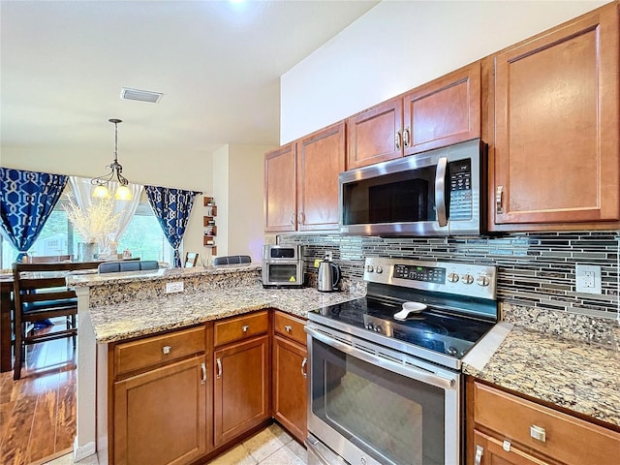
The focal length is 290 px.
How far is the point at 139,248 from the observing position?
501 cm

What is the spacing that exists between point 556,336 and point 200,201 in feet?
17.6

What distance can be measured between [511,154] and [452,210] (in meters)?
0.31

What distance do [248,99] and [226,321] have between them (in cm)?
242

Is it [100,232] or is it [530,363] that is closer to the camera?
[530,363]

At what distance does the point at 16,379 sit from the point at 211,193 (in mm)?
3721

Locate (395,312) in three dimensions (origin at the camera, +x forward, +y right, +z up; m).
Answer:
(1.61, 0.47, -0.44)

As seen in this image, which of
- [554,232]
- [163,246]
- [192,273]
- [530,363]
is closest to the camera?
[530,363]

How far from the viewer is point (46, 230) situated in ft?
13.7

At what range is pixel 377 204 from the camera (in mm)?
1605

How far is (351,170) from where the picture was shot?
1760 mm

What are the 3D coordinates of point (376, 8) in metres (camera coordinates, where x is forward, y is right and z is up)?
(1.96, 0.45, 1.51)

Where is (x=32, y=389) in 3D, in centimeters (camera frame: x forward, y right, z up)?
(249, -237, -134)

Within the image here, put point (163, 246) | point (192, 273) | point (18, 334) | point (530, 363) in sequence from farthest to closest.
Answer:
point (163, 246) → point (18, 334) → point (192, 273) → point (530, 363)

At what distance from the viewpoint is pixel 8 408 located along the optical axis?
222 centimetres

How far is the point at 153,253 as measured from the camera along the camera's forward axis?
5.14 metres

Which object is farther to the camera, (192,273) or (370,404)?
(192,273)

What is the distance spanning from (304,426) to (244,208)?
3.92 meters

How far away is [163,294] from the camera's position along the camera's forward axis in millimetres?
2051

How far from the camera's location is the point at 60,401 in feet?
7.64

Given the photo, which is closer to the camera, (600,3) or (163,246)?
(600,3)

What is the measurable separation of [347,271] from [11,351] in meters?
3.33

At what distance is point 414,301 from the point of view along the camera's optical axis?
1.74 metres
